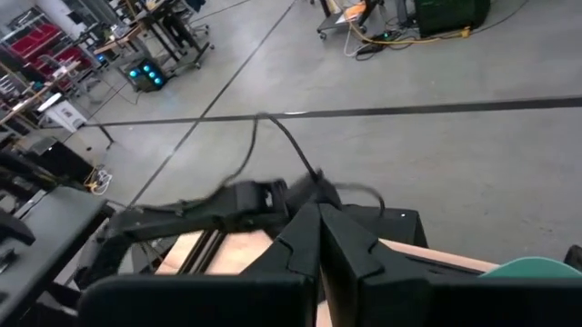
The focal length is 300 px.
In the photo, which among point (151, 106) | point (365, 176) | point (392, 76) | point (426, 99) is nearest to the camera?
point (365, 176)

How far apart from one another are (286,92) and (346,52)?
753 mm

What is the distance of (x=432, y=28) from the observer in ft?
8.46

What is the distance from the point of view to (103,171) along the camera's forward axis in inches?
147.85

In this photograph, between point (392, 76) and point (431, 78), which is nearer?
point (431, 78)

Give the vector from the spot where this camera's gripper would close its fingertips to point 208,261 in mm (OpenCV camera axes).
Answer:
(-234, 242, 688)

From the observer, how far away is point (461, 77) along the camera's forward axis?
82.48 inches

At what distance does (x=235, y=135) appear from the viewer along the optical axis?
9.569ft

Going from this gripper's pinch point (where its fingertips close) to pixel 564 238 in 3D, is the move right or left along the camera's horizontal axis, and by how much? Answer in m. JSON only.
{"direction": "right", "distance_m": 1.101}

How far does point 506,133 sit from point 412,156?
50.3cm

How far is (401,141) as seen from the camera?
1.95 metres

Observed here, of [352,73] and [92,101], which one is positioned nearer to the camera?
[352,73]

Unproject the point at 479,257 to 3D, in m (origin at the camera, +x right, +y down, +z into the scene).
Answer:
(0.828, 0.408, 1.291)

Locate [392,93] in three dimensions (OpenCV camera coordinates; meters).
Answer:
(0.792, -0.565, 2.316)

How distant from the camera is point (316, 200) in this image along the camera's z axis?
0.44 metres

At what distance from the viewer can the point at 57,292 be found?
1090mm

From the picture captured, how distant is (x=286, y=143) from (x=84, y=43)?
5.14 m

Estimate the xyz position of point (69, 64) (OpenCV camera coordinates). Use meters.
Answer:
(-4.189, -1.891, 5.529)

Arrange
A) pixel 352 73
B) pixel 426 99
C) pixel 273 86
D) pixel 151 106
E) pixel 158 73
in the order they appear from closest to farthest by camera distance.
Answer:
pixel 426 99 < pixel 352 73 < pixel 273 86 < pixel 151 106 < pixel 158 73

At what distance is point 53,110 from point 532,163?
6747 mm

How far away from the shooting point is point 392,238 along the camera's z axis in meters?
0.95

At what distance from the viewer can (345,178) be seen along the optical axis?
1.95 meters

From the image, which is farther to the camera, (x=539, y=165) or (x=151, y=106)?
(x=151, y=106)

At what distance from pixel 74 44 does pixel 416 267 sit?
6949mm

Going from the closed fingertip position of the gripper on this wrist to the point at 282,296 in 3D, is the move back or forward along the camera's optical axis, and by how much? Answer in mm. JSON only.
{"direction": "back", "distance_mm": 75}

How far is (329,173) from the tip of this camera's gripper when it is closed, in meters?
1.94

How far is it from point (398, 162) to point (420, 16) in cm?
152.2
